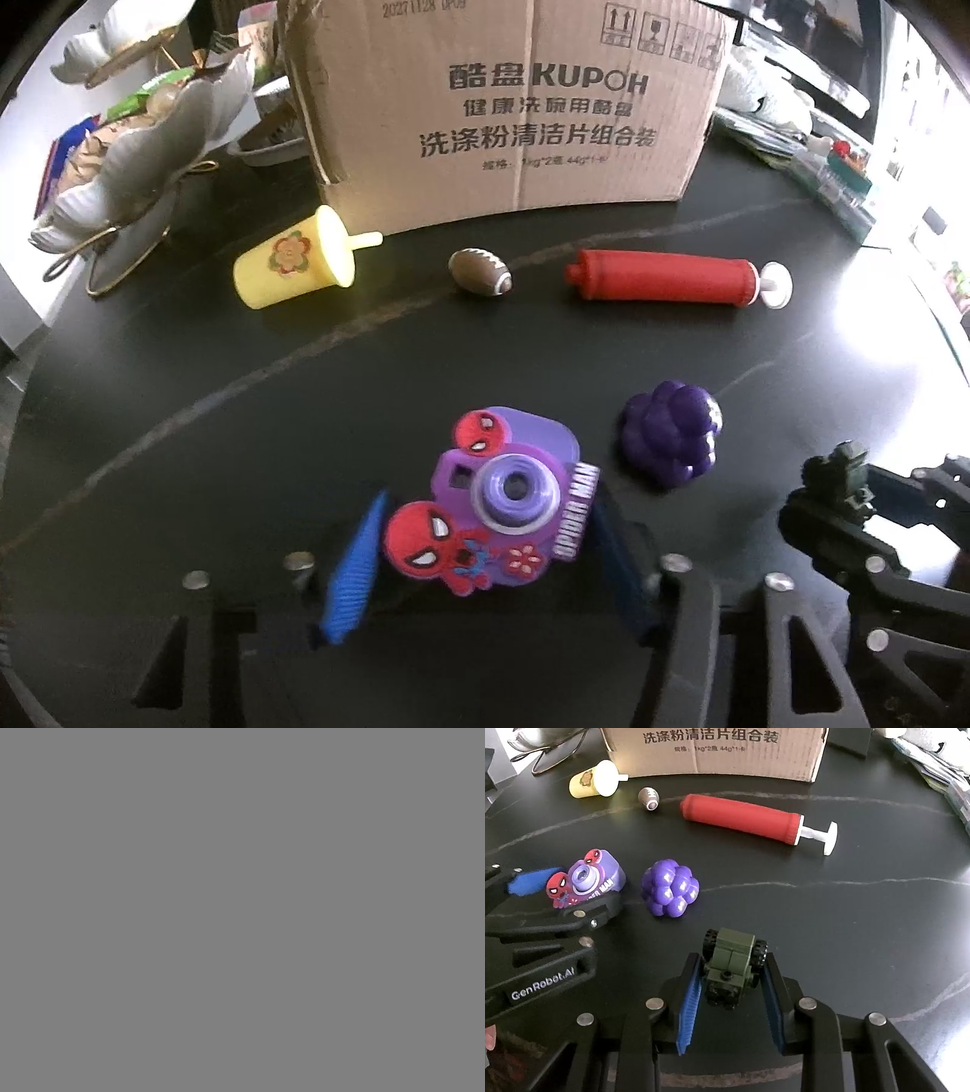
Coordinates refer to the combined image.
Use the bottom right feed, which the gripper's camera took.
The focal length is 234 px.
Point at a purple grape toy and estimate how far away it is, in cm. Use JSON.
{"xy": [671, 888], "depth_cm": 14.3}
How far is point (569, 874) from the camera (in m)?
0.151
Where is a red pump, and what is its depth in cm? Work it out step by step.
Pixel: (745, 817)
Endpoints: (754, 835), (761, 805)
Span in pixels = √((761 - 754)² + (835 - 805)²) = 31 px
True span ≈ 2.4 cm
Distance = focal length · true span / span in pixels = 234 · 2.4 / 31 = 18.1 cm
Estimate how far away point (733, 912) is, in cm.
15.8
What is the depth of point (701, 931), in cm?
15.1
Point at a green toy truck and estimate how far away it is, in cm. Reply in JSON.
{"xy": [733, 965], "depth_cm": 9.8}
